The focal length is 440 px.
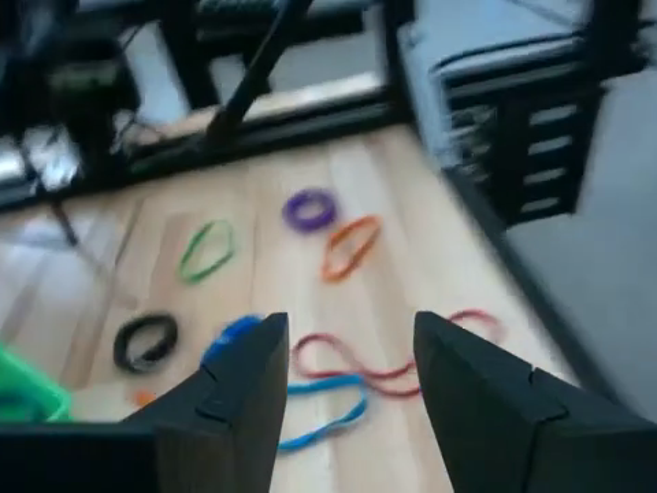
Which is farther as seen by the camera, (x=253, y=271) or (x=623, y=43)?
(x=623, y=43)

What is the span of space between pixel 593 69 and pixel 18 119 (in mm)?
570

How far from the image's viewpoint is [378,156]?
49.6cm

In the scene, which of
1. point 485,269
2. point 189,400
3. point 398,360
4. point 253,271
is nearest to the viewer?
point 189,400

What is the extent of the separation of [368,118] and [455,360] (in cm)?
47.8

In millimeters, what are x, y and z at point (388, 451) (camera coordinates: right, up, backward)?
(33, -113, -243)

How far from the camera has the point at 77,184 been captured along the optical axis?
521 mm

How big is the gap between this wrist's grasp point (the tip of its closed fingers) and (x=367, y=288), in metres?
0.235

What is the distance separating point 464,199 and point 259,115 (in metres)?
0.281

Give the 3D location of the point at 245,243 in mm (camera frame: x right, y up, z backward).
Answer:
(-78, 3, -415)

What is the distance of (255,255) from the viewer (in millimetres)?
399

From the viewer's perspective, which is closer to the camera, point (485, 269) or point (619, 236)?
point (485, 269)

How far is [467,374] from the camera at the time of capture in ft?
0.255

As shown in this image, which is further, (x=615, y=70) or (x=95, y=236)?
(x=615, y=70)

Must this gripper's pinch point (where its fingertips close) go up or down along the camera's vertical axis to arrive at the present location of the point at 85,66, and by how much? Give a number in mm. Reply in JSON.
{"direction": "up", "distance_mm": 147}

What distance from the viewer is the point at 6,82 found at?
0.278 meters

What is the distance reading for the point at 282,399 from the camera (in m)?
0.092

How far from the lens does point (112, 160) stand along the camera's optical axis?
1.680ft

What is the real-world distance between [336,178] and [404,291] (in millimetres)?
184

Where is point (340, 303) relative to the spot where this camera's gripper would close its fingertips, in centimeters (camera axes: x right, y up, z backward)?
(0.2, -2.3, -22.7)

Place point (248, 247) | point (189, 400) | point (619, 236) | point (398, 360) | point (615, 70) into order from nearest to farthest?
point (189, 400) < point (398, 360) < point (248, 247) < point (615, 70) < point (619, 236)

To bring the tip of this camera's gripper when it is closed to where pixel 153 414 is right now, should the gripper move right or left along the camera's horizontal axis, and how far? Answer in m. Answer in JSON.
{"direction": "left", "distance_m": 0.029}

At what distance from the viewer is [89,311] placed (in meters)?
0.378

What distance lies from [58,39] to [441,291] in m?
0.317

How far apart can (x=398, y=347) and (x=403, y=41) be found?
32.1 cm

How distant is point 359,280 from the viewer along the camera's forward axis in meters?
0.351

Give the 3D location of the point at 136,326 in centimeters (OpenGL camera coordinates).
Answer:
(-15.3, -6.4, -34.5)
